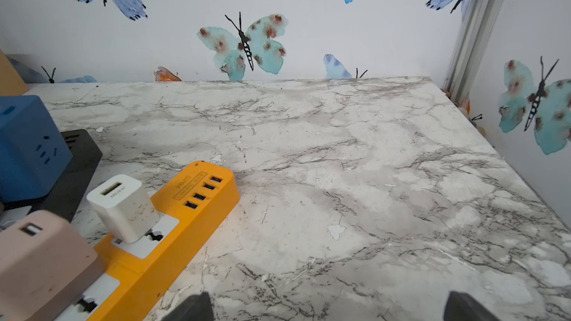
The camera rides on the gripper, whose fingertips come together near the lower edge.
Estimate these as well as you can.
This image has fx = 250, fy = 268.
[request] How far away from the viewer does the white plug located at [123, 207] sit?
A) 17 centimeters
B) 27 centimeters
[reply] A) 17 centimeters
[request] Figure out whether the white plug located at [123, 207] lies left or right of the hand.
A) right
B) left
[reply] B) left
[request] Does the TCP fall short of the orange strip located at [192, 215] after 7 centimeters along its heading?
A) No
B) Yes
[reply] B) Yes
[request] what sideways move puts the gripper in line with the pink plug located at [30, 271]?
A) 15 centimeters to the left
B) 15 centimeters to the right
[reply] A) 15 centimeters to the left
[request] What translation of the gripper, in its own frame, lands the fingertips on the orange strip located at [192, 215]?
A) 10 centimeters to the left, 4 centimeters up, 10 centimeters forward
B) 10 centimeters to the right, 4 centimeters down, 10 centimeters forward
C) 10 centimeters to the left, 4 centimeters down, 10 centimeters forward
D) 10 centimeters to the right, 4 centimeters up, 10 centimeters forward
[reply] C) 10 centimeters to the left, 4 centimeters down, 10 centimeters forward
